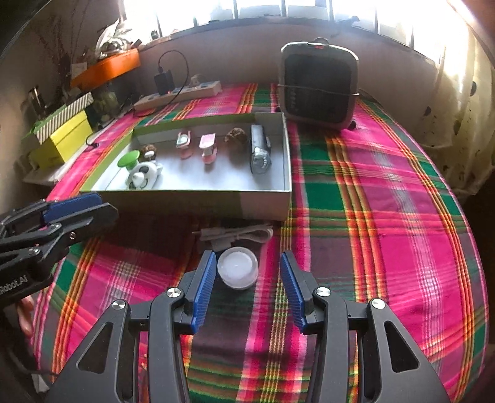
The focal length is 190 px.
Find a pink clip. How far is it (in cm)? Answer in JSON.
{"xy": [207, 144], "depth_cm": 20.4}
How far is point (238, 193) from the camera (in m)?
0.14
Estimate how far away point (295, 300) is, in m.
0.08
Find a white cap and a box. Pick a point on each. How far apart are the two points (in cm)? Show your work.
White cap: at (238, 263), depth ≈ 12.4 cm
Box: at (195, 192), depth ≈ 14.5 cm
Gap in the image plane ≈ 6.0 cm
Depth gap = 14.5 − 12.4 = 2.1 cm
Distance = √(gap in the image plane² + depth gap²) = √(6.0² + 2.1²) = 6.4 cm
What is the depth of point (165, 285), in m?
0.13
